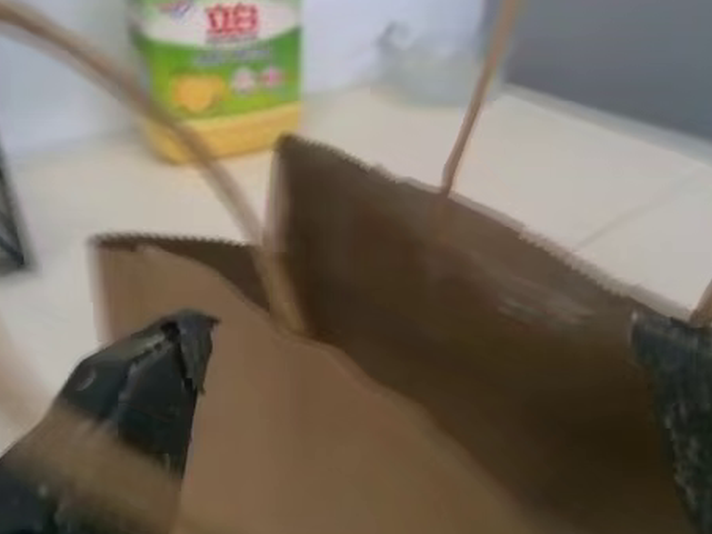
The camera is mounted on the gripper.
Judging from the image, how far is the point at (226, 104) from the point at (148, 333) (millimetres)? 479 mm.
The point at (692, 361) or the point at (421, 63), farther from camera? The point at (421, 63).
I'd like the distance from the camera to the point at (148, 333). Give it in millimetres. 89 mm.
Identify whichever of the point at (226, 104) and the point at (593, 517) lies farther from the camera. The point at (226, 104).
